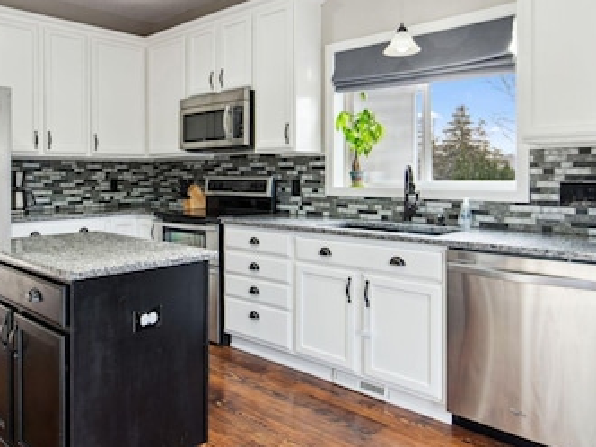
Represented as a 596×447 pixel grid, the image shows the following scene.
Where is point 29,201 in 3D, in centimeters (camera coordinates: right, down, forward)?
(-223, -17, 413)

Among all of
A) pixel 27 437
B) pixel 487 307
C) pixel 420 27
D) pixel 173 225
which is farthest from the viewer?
pixel 173 225

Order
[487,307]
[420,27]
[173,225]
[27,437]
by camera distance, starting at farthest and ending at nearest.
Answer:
1. [173,225]
2. [420,27]
3. [487,307]
4. [27,437]

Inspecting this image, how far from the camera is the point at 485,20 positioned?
3.08 meters

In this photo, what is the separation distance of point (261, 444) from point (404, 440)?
0.66m

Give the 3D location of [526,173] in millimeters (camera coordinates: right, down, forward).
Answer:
(1156, -282, 3026)

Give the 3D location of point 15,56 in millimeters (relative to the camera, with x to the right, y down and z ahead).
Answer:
(-2144, -1261, 3642)

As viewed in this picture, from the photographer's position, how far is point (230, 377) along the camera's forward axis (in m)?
3.29

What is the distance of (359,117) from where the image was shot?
3595mm

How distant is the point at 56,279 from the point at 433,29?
2599 millimetres

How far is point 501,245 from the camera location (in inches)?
101

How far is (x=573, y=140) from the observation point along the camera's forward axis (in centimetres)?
263

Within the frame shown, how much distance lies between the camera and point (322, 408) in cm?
297

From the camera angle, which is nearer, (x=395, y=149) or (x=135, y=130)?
(x=395, y=149)

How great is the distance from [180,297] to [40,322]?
52 centimetres

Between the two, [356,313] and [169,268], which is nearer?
[169,268]

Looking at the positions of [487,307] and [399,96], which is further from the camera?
[399,96]

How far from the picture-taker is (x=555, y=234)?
295 cm

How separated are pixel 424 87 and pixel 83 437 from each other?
2.79 meters

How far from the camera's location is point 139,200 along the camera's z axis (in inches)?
200

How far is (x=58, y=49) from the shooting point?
3.93 metres

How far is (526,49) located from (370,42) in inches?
43.0

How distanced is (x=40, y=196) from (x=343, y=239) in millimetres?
2732
